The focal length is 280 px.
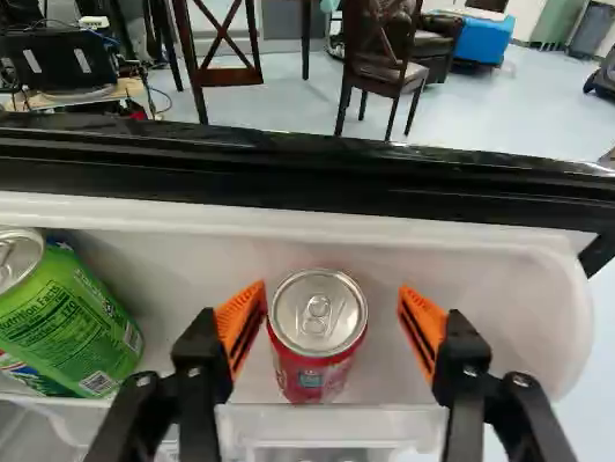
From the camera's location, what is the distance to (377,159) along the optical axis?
127 millimetres

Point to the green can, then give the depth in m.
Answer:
(60, 321), 0.154 m

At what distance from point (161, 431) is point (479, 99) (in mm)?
3460

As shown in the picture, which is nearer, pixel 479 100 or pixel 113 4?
pixel 113 4

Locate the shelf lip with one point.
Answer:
(330,425)

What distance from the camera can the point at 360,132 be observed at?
1987 millimetres

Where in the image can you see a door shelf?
[504,347]

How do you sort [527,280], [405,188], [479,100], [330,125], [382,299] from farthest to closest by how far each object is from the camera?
[479,100]
[330,125]
[382,299]
[527,280]
[405,188]

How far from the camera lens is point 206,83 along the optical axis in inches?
65.89

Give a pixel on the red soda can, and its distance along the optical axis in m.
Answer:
(310,368), 0.141 m

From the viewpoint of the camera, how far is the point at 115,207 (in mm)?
147

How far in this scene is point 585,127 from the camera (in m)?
2.340

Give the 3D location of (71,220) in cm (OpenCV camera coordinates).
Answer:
(-11.6, -0.5, 14.8)

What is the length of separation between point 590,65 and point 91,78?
7.464 metres

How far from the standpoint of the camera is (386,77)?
1503 millimetres

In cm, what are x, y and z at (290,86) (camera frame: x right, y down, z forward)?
(-13.9, -131.8, 260.3)

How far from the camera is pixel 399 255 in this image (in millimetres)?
166

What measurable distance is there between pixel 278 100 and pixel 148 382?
250.5 cm

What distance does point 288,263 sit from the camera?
6.91 inches

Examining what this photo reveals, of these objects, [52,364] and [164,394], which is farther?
[52,364]

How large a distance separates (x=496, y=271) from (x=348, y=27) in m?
1.815
